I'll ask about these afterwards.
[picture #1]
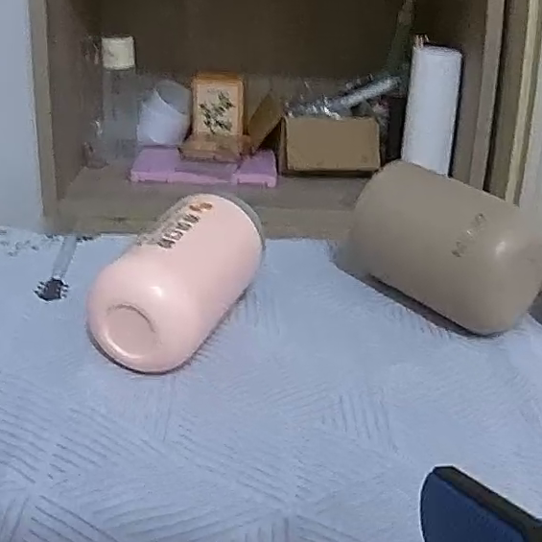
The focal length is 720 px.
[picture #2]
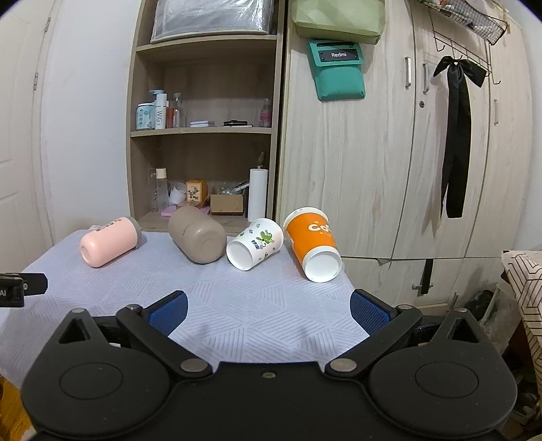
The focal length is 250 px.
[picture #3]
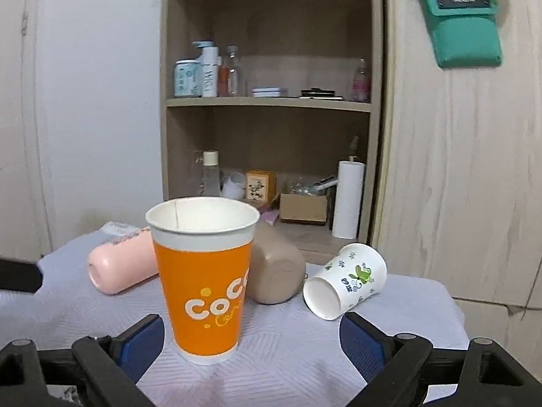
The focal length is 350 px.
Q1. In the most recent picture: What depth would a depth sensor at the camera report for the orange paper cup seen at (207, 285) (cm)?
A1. 26.3

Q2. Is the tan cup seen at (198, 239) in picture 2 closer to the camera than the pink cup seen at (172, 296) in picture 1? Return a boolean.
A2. False

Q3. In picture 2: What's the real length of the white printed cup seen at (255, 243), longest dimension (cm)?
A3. 10.1

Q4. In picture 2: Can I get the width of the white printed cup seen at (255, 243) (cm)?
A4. 5.8

